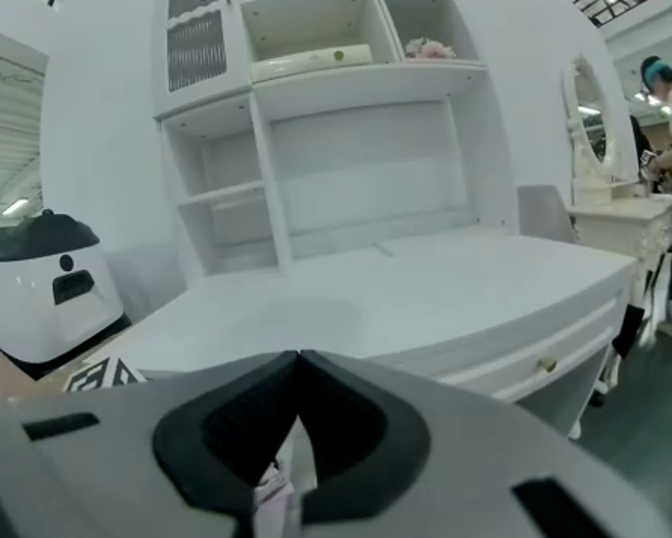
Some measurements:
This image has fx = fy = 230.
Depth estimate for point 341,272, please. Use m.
about 0.559 m
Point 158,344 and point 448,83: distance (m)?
about 1.002 m
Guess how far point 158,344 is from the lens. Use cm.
about 29.2 cm
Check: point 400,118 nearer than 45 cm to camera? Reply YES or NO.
NO
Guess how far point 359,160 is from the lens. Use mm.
about 751 mm
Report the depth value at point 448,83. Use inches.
about 22.4 in
